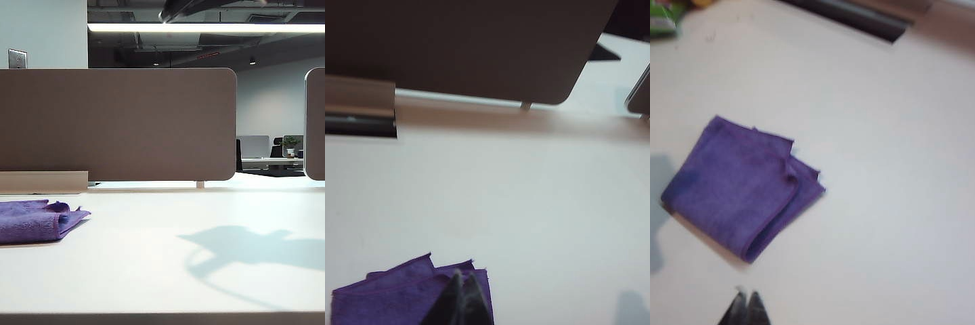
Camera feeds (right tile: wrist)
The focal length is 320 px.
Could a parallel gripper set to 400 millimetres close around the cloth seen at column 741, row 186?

yes

